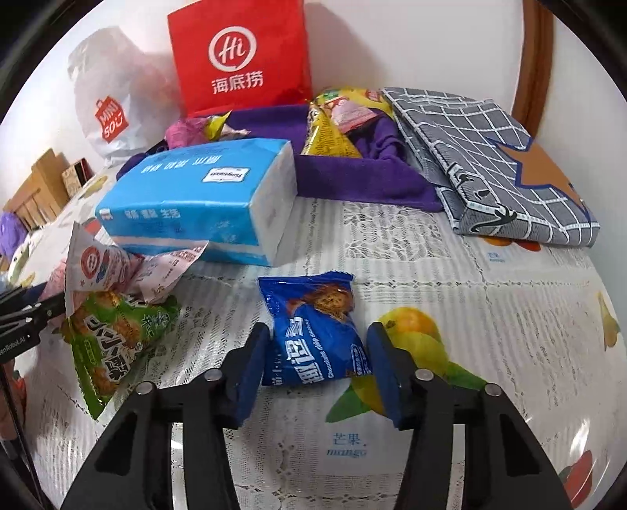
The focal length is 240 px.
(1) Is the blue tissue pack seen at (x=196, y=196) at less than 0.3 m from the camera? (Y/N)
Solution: Y
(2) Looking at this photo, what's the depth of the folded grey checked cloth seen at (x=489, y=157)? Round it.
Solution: Around 0.23 m.
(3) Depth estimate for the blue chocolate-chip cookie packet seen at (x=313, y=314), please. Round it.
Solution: Somewhere near 0.11 m.
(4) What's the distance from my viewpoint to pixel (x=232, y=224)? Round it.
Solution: It's about 0.12 m away.
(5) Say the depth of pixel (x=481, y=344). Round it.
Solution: About 0.11 m from the camera.
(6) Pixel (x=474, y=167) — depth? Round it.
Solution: Pixel (x=474, y=167) sits about 0.17 m away.
